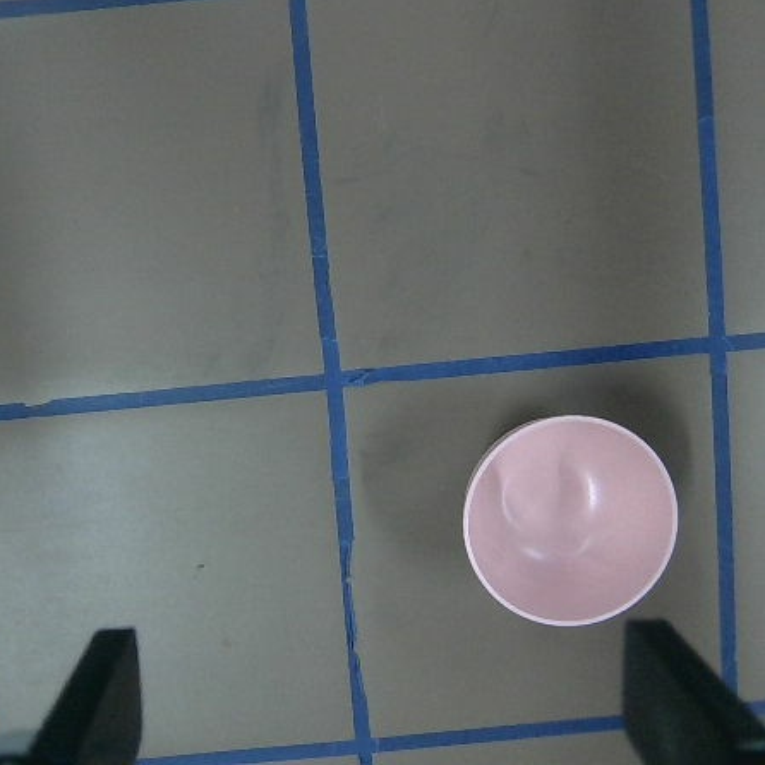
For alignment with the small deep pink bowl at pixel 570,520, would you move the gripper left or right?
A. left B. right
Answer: B
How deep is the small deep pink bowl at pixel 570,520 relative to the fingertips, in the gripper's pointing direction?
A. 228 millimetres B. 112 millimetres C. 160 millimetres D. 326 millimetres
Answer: D
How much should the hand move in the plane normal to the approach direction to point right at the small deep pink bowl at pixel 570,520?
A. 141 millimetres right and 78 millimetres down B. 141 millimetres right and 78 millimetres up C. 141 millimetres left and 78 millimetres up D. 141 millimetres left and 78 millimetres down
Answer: A
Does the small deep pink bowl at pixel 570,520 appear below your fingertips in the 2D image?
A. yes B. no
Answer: B
